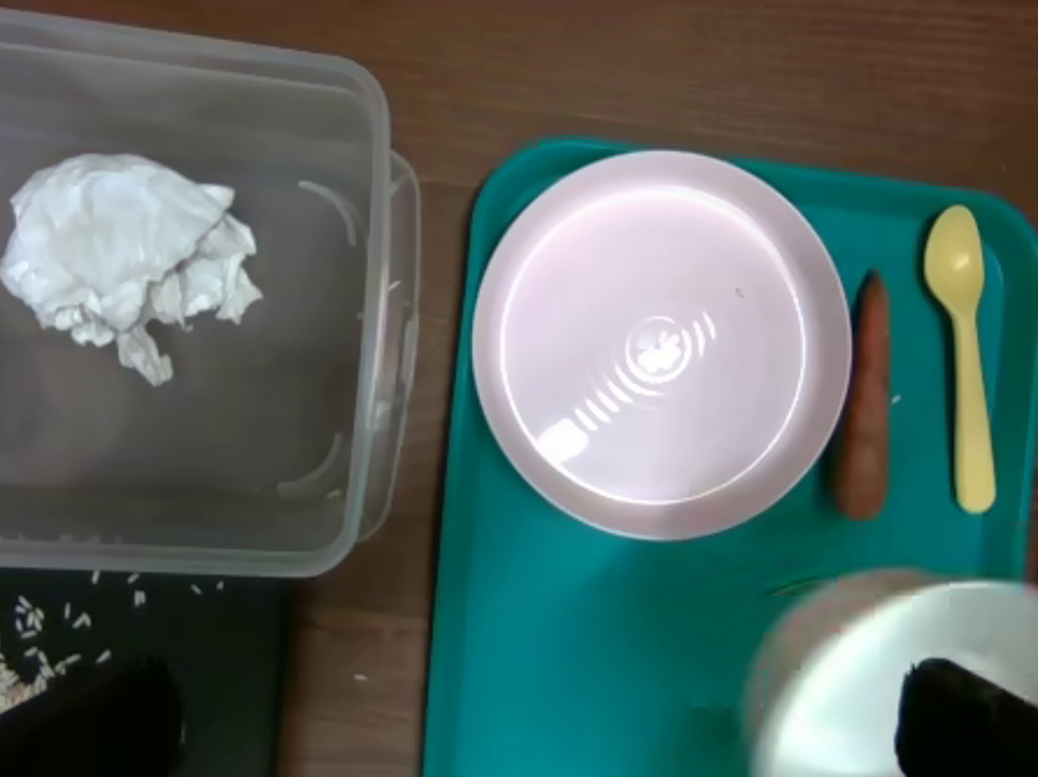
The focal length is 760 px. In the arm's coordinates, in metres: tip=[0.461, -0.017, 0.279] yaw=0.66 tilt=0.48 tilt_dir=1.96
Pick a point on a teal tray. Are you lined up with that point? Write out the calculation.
Teal tray: at (599, 629)
Going straight down, the gripper lands at: (460, 490)
Offset right in the image: about 0.070 m
Offset up in the image: about -0.071 m
Image right, in the arm's axes = (cos(yaw), sin(yaw)) = (cos(0.66), sin(0.66)) = (0.790, 0.613)
Image up, in the arm's axes = (-sin(yaw), cos(yaw)) = (-0.613, 0.790)
Move = offset right * image right + offset up * image up = 0.070 * (0.790, 0.613) + (-0.071) * (-0.613, 0.790) = (0.099, -0.013) m
New position = tip + move = (0.461, -0.017) + (0.099, -0.013) = (0.560, -0.030) m
Distance to move = sqrt(0.099^2 + (-0.013)^2) = 0.100 m
Lined up (within 0.02 m)? 0.100 >= 0.02, so no
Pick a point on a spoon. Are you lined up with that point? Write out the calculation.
Spoon: at (950, 257)
Going straight down, the gripper lands at: (460, 490)
Offset right in the image: about 0.249 m
Offset up in the image: about 0.121 m
Image right, in the arm's axes = (cos(yaw), sin(yaw)) = (cos(0.66), sin(0.66)) = (0.790, 0.613)
Image up, in the arm's axes = (-sin(yaw), cos(yaw)) = (-0.613, 0.790)
Move = offset right * image right + offset up * image up = 0.249 * (0.790, 0.613) + 0.121 * (-0.613, 0.790) = (0.123, 0.248) m
New position = tip + move = (0.461, -0.017) + (0.123, 0.248) = (0.584, 0.231) m
Distance to move = sqrt(0.123^2 + 0.248^2) = 0.277 m
Lined up (within 0.02 m)? 0.277 >= 0.02, so no
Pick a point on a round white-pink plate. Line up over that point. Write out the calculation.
Round white-pink plate: at (662, 326)
Going straight down, the gripper lands at: (460, 490)
Offset right in the image: about 0.100 m
Offset up in the image: about 0.082 m
Image right, in the arm's axes = (cos(yaw), sin(yaw)) = (cos(0.66), sin(0.66)) = (0.790, 0.613)
Image up, in the arm's axes = (-sin(yaw), cos(yaw)) = (-0.613, 0.790)
Move = offset right * image right + offset up * image up = 0.100 * (0.790, 0.613) + 0.082 * (-0.613, 0.790) = (0.029, 0.126) m
New position = tip + move = (0.461, -0.017) + (0.029, 0.126) = (0.490, 0.109) m
Distance to move = sqrt(0.029^2 + 0.126^2) = 0.129 m
Lined up before the move (within 0.02 m)? 0.129 >= 0.02, so no
